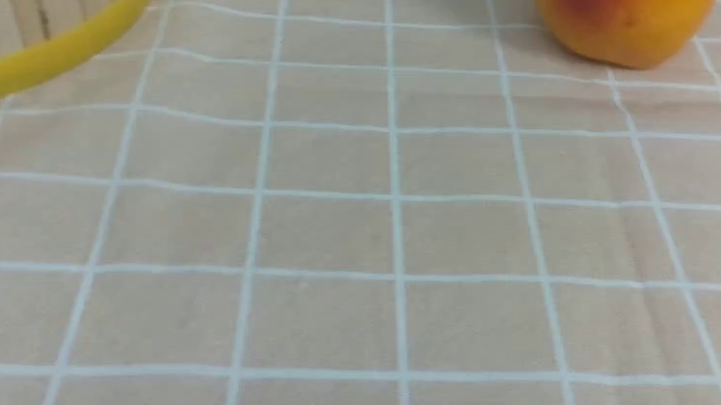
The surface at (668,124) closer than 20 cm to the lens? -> No
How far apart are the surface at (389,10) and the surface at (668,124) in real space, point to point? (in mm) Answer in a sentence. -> The segment joining the surface at (389,10) and the surface at (668,124) has a length of 142 mm.
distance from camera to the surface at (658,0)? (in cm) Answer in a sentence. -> The camera sees the surface at (658,0) at a depth of 36.1 cm.
